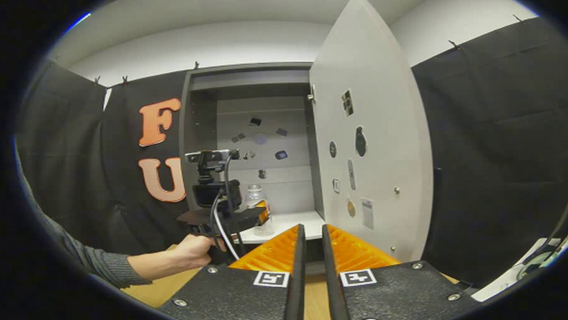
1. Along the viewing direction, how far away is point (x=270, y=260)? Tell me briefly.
It's roughly 4.1 inches from the lens.
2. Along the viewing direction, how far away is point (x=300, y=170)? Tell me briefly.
It's roughly 38.0 inches from the lens.
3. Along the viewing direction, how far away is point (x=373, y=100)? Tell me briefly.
It's roughly 8.6 inches from the lens.
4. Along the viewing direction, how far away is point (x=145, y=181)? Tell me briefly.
It's roughly 38.8 inches from the lens.
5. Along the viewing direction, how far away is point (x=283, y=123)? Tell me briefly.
It's roughly 37.5 inches from the lens.
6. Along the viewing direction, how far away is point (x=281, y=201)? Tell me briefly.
It's roughly 37.1 inches from the lens.
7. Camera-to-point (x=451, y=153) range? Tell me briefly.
I'd estimate 33.0 inches.
